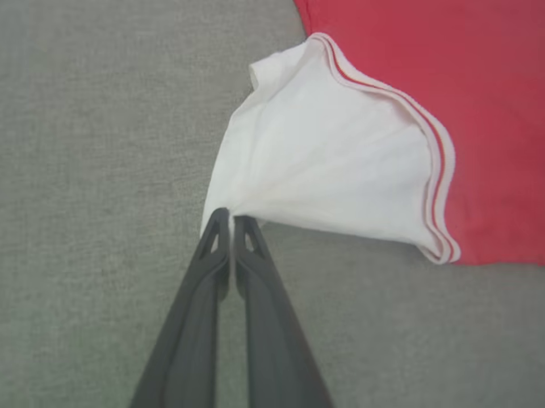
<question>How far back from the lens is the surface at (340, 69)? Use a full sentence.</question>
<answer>From the lens, the surface at (340, 69) is about 190 millimeters away.</answer>
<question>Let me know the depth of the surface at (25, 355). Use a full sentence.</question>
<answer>The estimated depth of the surface at (25, 355) from the camera is 113 millimeters.</answer>
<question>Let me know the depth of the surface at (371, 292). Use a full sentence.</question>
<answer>The distance between the lens and the surface at (371, 292) is 149 millimeters.</answer>
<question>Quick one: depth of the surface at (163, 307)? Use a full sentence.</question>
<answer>In camera coordinates, the surface at (163, 307) has a depth of 128 millimeters.</answer>
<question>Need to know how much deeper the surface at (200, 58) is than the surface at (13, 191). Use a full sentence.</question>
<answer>Relative to the camera, the surface at (200, 58) is deeper than the surface at (13, 191) by 50 millimeters.</answer>
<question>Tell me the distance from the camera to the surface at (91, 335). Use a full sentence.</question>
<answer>Seen from the camera, the surface at (91, 335) lies at a depth of 120 millimeters.</answer>
